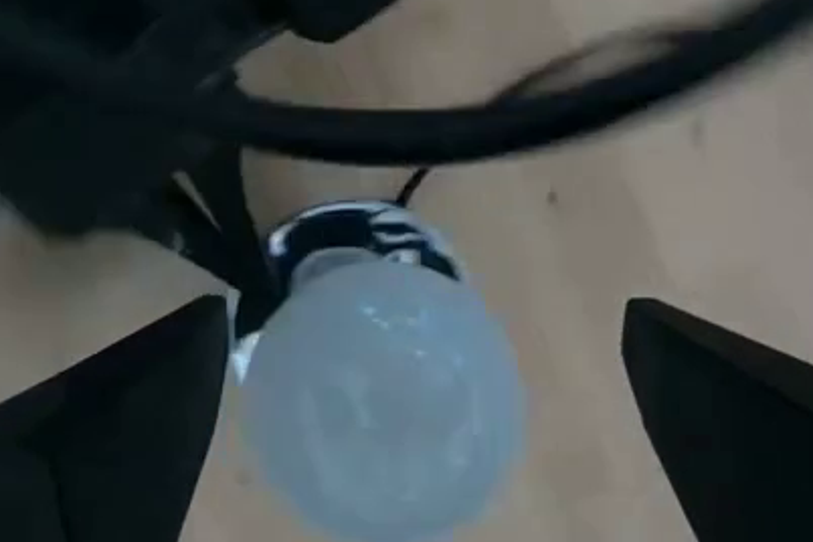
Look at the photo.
Is 0.99 centimeters more than the distance from the fingertips to the lightbulb near (x=387, y=393)? (Y/N)
N
